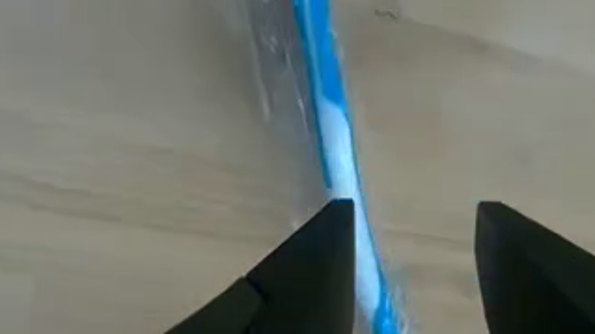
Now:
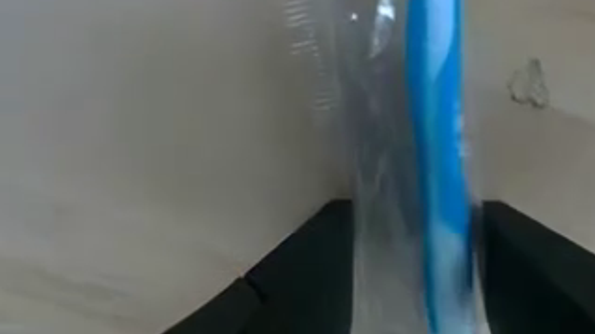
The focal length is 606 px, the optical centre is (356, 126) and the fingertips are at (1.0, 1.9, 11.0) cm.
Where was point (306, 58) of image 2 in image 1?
out of view
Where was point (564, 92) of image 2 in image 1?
[412, 5]
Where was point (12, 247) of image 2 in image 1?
out of view
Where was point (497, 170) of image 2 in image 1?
[370, 71]
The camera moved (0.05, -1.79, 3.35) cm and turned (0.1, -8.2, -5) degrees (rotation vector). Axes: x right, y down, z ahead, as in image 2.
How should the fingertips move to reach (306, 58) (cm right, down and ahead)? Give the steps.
Match in image 1: out of view, so can't triangulate
Depth: about 9.1 cm
Right of the camera = (x - centre x) * depth / focal length = (306 - 356) * 9.1 / 606 = -0.8 cm
Down from the camera = (y - centre y) * depth / focal length = (58 - 126) * 9.1 / 606 = -1.0 cm
From the fingertips = (right, down, depth) - fingertips = (-0.8, -1.0, 9.1) - (1.0, 1.9, 11.0) = (-1.8, -2.9, -1.9) cm
Between the fingers? no
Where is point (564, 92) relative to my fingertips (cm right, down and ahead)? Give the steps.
Match in image 1: (412, 5)
Lens distortion: small
Without the rotation = (412, 5) rotated by (-0.1, 8.2, 5) degrees = (512, 12)
Disparity in y = 12 - 92 = -80 px
Pixels from centre = 12 - 126 = -114 px
Depth = (focal length * move down - pixels from centre * move ahead) / disparity = (606 * (-1.79) - (-114) * 3.35) / (-80) = (-1084.74 - (-381.9)) / (-80) = -702.84 / (-80) = 8.8 cm
Right of the camera = (x - centre x) * depth / focal length = (564 - 356) * 8.8 / 606 = 3.0 cm
Down from the camera = (y - centre y) * depth / focal length = (92 - 126) * 8.8 / 606 = -0.5 cm
From the fingertips = (right, down, depth) - fingertips = (3.0, -0.5, 8.8) - (1.0, 1.9, 11.0) = (2.0, -2.4, -2.2) cm
Between the fingers? no
